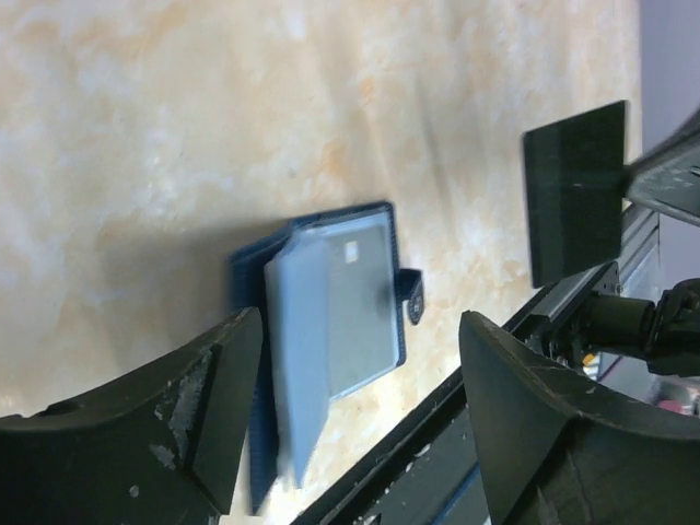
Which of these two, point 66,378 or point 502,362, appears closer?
point 502,362

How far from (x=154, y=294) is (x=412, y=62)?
0.21 metres

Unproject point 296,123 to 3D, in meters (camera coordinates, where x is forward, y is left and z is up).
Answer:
(0.234, 0.026, 0.069)

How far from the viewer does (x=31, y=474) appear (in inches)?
1.99

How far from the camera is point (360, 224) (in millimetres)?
255

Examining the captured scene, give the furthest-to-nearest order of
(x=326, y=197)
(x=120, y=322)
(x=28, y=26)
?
(x=326, y=197) → (x=120, y=322) → (x=28, y=26)

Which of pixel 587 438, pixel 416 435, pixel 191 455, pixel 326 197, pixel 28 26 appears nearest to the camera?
pixel 587 438

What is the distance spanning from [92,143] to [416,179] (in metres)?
0.19

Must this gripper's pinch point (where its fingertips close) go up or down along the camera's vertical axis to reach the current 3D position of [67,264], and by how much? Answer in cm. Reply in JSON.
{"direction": "up", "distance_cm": 1.9}

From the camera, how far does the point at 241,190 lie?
0.22m

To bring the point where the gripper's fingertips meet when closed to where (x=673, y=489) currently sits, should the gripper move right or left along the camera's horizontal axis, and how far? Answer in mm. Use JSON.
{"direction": "right", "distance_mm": 33}

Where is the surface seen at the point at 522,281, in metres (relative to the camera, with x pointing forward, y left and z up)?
(0.418, -0.153, -0.017)

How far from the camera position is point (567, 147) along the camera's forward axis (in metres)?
0.21

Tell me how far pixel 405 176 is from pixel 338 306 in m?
0.10

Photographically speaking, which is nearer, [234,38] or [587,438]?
[587,438]

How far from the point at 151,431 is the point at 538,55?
434 mm

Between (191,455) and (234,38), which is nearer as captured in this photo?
(191,455)

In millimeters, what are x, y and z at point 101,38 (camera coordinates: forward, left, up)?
(171, 90, 81)

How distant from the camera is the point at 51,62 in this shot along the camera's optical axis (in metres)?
0.16

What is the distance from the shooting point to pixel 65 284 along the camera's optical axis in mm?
170

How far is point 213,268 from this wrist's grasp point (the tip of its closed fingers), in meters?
0.09

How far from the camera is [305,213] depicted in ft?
0.80

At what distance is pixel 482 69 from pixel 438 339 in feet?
0.66

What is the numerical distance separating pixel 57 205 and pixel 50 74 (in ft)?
0.15

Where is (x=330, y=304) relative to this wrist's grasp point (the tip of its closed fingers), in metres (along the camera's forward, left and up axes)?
(0.095, 0.012, -0.002)

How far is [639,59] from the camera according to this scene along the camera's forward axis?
0.59m

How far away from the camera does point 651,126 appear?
64.6cm
